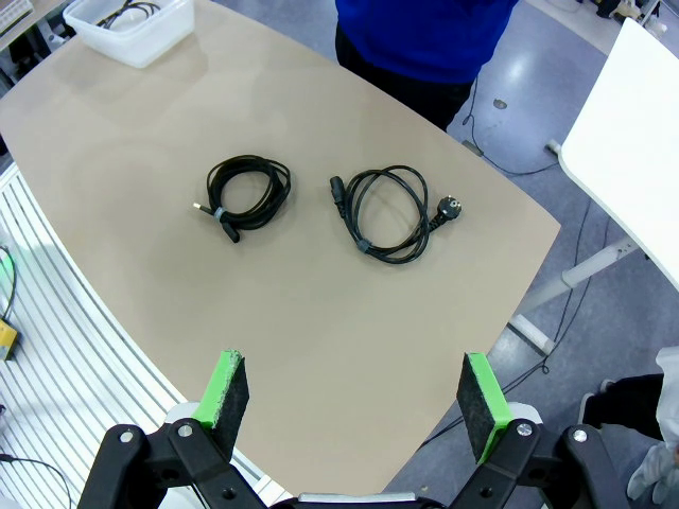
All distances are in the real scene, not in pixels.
* **the spot at 79,260 / the spot at 380,456 distance:** 54.2 cm
* **far object the spot at 621,288 vs the spot at 380,456:** the spot at 621,288
* **the spot at 571,144 depth estimate:** 68.2 cm
* **farther from viewpoint the spot at 79,260 vs the spot at 624,348:** the spot at 624,348
* **distance between the spot at 571,144 and the spot at 621,288:** 127.0 cm
* **the spot at 642,360 farther than the spot at 627,175 by:** 73.9 cm
